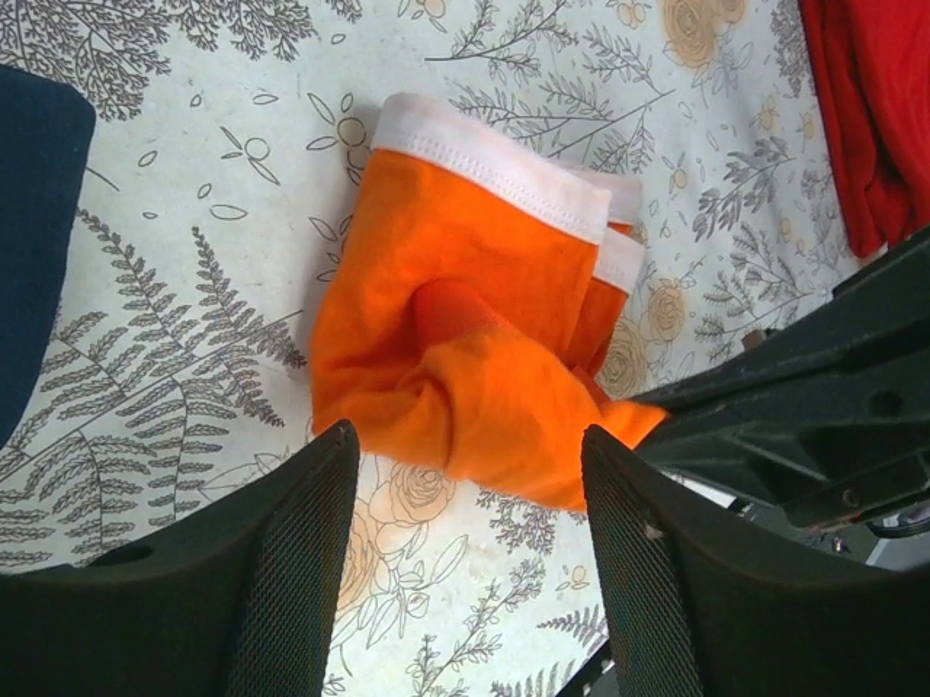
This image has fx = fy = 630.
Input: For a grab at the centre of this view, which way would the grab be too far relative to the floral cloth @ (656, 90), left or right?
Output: Left.
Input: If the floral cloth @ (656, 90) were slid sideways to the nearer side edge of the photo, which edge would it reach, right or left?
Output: Right.
